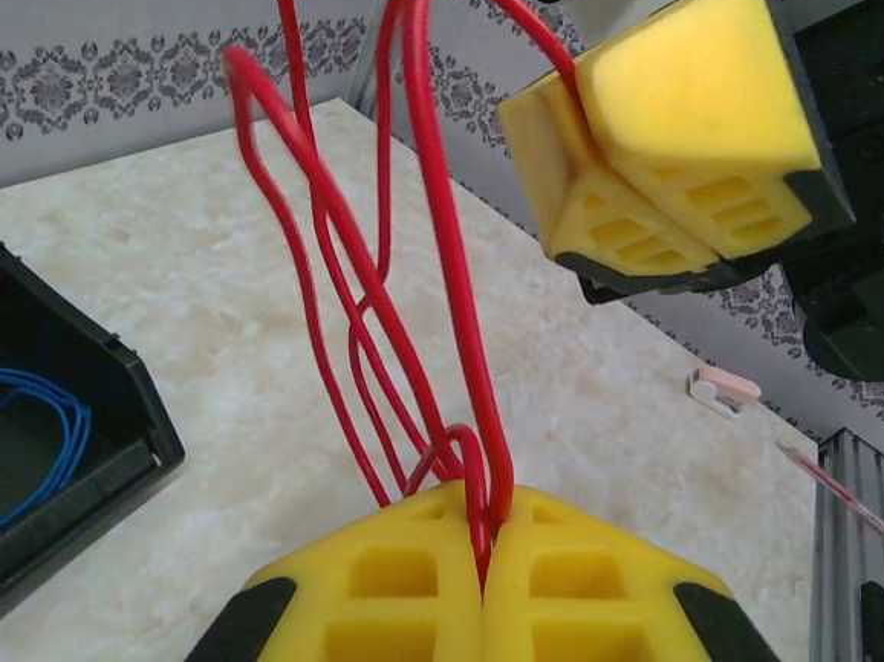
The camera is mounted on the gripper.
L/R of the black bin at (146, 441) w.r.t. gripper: left
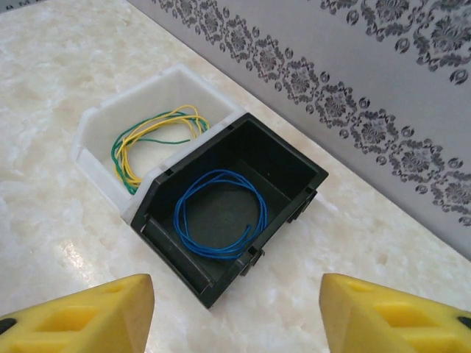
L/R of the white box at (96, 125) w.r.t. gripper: left
